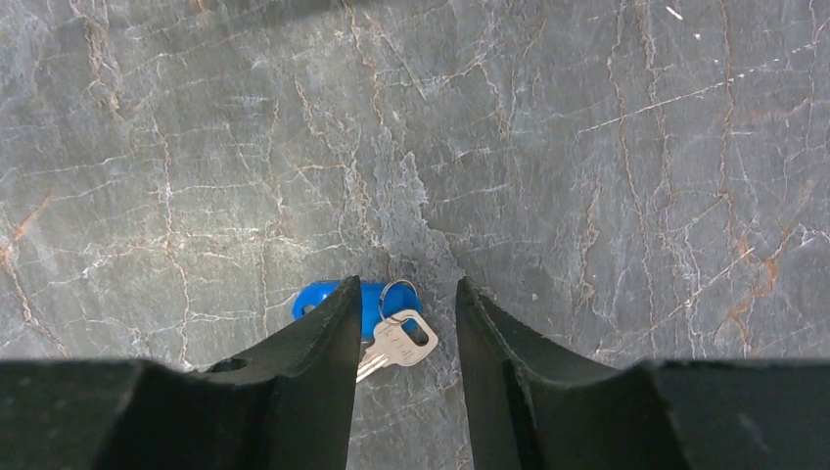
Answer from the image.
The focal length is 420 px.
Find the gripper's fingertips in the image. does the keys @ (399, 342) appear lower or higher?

The keys @ (399, 342) is lower in the image.

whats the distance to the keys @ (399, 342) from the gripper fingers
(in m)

About 0.030 m from the keys @ (399, 342).

